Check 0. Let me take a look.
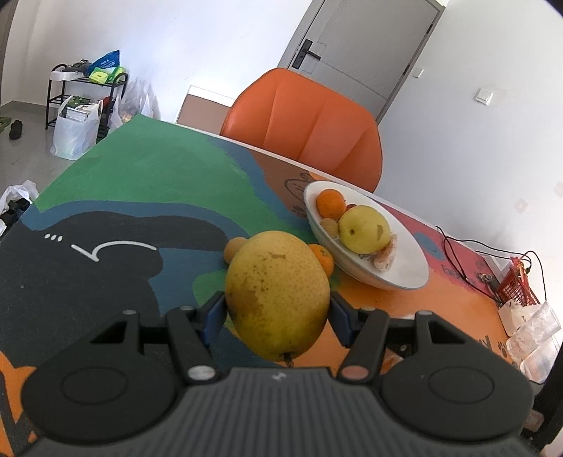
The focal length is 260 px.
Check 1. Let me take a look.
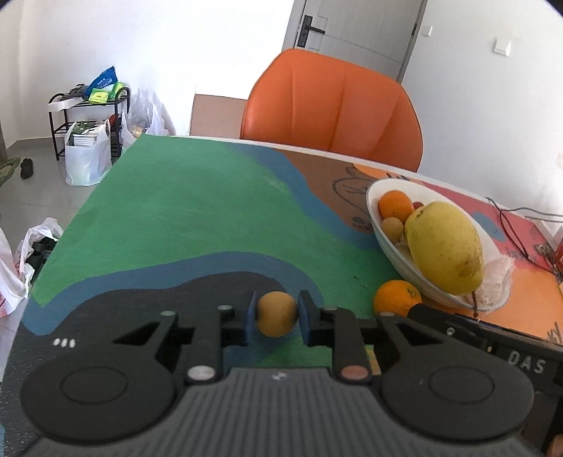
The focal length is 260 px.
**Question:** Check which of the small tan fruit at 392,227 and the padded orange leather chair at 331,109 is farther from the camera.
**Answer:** padded orange leather chair

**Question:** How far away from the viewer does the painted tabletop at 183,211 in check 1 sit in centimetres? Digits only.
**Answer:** 23.7

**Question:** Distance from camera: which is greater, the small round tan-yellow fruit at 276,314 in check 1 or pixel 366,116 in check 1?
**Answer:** pixel 366,116 in check 1

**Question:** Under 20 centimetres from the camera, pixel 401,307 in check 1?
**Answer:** Yes.

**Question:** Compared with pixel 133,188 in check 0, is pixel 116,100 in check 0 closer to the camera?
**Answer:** No.

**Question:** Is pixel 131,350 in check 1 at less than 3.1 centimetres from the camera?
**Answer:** No.

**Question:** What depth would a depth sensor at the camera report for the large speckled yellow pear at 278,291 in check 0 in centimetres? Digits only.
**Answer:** 11.7

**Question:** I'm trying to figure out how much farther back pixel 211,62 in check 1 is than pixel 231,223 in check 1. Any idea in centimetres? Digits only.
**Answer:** 113.5

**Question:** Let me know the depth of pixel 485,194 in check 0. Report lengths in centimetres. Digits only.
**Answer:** 86.7

